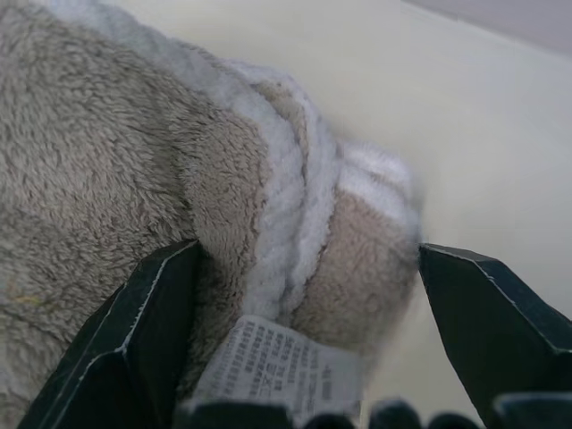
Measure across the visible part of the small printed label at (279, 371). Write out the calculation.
Real size ~ 3.3 cm
Edge pixels: (211, 360), (361, 385)
Size in the image = sqrt((361 - 211)**2 + (385 - 360)**2) = 152 px
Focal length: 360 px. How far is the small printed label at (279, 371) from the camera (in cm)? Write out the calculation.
Depth = focal length * real size / size in the image = 360 * 3.3 / 152 = 7.8 cm
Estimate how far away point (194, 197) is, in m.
0.092
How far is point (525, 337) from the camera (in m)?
0.063
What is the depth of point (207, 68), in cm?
9.6
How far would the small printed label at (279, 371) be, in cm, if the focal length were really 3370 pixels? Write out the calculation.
Depth = focal length * real size / size in the image = 3370 * 3.3 / 152 = 73.2 cm
